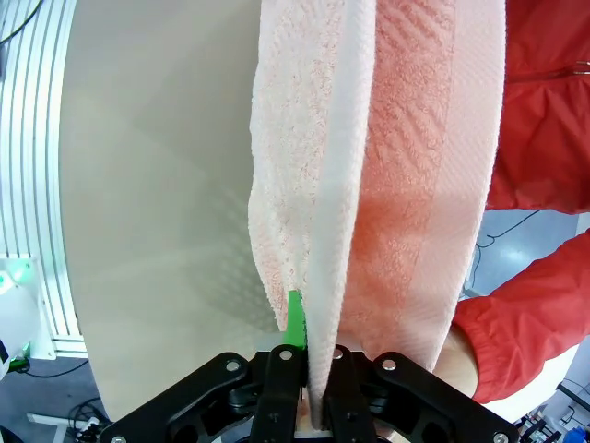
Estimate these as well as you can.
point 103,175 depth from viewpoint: 16.5 inches
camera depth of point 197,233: 19.0 inches
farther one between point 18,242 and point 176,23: point 18,242
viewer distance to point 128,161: 16.8 inches
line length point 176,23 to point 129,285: 15.7 inches
